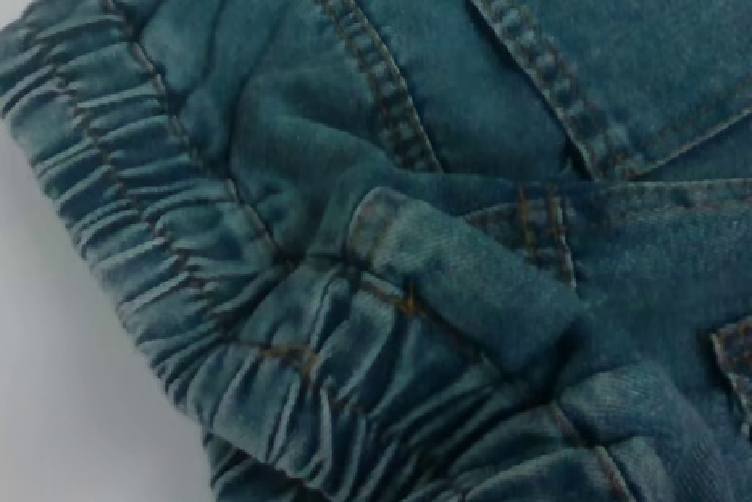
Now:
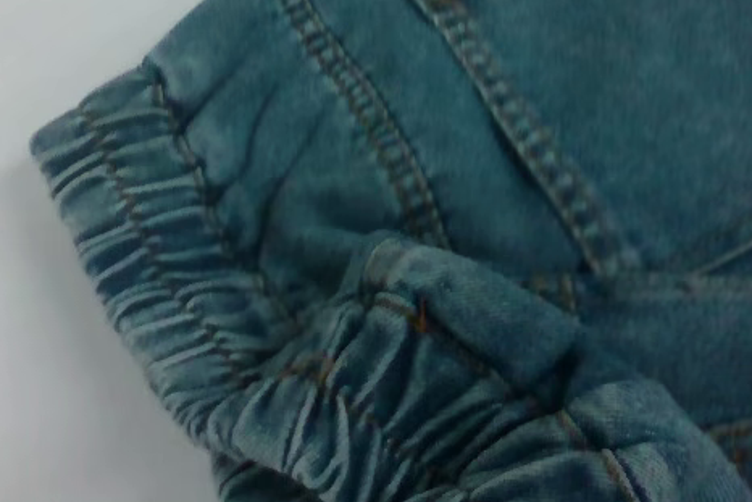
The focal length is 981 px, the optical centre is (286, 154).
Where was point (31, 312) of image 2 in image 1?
out of view
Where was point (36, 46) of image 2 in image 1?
out of view
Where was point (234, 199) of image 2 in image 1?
[198, 104]
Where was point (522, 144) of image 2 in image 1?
[498, 24]
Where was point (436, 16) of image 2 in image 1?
out of view
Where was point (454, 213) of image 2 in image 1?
[430, 100]
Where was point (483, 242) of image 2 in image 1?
[462, 132]
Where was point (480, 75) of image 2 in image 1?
out of view
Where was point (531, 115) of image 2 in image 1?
out of view
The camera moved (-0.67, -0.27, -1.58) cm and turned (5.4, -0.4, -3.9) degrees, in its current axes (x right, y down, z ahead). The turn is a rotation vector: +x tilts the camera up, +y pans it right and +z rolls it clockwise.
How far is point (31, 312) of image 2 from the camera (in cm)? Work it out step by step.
In image 1: out of view, so can't triangulate
Estimated depth ~ 27.3 cm
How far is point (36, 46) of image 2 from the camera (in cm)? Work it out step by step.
In image 1: out of view, so can't triangulate
Estimated depth ~ 31.2 cm
